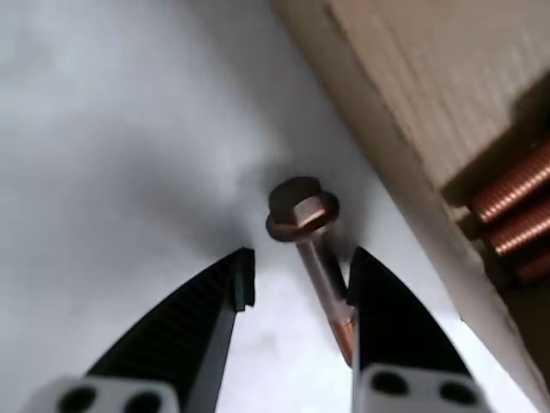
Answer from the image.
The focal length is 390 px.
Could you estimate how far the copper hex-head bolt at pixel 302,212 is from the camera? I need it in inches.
4.4 in
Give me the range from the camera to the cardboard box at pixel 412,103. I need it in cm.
11.4 cm
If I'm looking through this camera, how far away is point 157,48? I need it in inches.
4.3 in
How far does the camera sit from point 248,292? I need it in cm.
12.1 cm
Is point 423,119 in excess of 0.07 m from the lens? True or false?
true
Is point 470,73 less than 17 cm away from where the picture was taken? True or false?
true
